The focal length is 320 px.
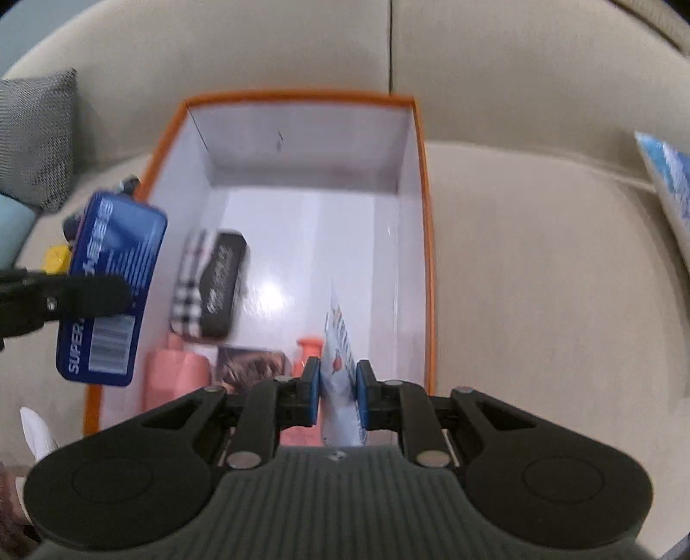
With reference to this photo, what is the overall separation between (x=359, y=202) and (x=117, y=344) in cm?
26.4

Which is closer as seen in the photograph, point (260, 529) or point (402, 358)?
point (260, 529)

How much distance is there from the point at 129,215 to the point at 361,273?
0.703 ft

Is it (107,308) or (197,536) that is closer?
(197,536)

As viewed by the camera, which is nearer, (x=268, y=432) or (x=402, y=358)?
(x=268, y=432)

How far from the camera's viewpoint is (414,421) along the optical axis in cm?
7.2

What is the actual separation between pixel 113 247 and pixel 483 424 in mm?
149

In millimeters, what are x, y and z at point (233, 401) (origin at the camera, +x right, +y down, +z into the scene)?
(-34, 30, 86)

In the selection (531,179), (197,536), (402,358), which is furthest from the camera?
(531,179)

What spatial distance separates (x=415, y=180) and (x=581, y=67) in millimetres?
343

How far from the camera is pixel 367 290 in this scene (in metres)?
0.294

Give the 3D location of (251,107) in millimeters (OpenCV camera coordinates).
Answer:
(-85, -167, 240)

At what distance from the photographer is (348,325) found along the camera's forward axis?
0.284 m

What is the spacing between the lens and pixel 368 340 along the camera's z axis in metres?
0.280

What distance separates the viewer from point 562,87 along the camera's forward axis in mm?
292

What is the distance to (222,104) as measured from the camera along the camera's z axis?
23.4 cm

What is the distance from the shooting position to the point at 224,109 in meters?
0.239

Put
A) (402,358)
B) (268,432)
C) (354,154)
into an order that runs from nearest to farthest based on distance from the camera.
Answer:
(268,432), (402,358), (354,154)

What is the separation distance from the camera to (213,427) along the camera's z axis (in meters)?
0.074

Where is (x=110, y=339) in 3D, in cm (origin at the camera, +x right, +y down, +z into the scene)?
(-10.8, 1.9, 11.7)

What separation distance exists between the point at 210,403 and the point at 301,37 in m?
0.403

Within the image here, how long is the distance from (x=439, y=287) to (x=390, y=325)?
64 mm

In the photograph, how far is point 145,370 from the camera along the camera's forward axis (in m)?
0.213
